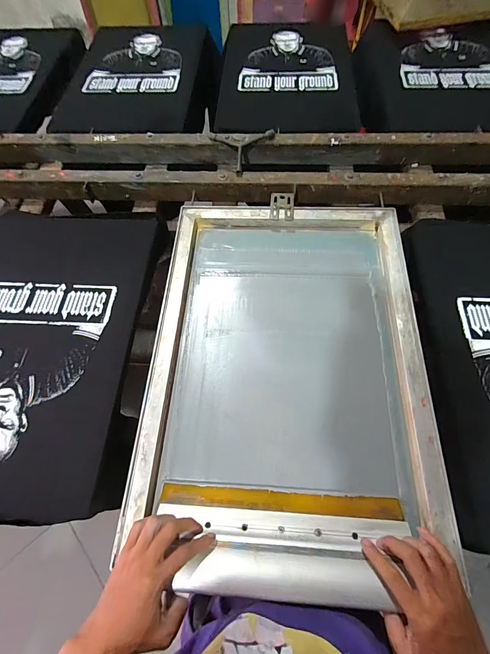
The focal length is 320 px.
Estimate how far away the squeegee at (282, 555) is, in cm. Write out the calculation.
Opposite edges: (157, 512), (409, 532)
Actual size ≈ 34.5 cm
Size in the image = √((409 − 157)² + (532 − 512)²) = 253 px
Distance from the camera = focal length × actual size ÷ size in the image = 320 × 34.5 ÷ 253 = 43.6 cm
